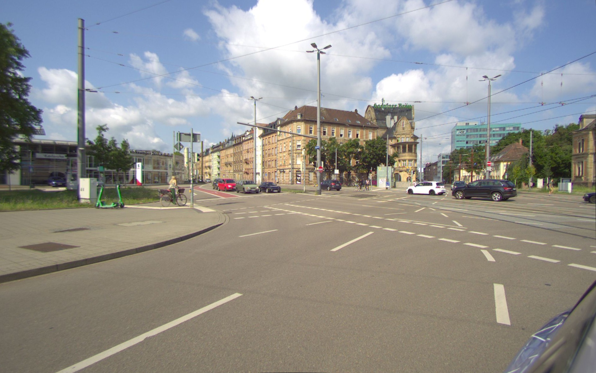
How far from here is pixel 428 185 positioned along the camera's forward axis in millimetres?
32733

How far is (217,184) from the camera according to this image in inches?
1550

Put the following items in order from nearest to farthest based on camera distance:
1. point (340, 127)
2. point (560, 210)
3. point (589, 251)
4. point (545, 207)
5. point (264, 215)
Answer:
1. point (589, 251)
2. point (264, 215)
3. point (560, 210)
4. point (545, 207)
5. point (340, 127)

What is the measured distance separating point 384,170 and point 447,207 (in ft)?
149

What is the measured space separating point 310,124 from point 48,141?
51206mm

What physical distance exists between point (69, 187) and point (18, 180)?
47.5 meters

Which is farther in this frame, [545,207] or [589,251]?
[545,207]

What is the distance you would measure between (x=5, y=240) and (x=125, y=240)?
311cm

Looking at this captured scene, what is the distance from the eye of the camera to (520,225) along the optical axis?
10.6 metres

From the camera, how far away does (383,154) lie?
76.5 metres

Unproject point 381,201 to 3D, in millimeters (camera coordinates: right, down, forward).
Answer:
(6000, 1241, 21143)

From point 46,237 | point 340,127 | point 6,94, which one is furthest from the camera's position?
point 340,127

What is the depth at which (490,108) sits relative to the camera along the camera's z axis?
3840cm

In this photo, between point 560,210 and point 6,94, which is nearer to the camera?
point 560,210

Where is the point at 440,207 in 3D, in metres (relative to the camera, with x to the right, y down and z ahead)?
(8.21, 1.33, 17.27)

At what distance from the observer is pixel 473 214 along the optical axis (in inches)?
556

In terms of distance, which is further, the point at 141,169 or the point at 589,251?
the point at 141,169

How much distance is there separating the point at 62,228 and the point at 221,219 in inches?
204

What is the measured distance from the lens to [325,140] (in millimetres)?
77187

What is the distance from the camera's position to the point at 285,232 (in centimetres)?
900

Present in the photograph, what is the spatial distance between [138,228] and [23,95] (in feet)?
96.3

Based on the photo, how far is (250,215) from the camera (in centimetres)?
1404

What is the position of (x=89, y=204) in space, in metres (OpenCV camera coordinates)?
(-10.04, 1.04, 15.13)
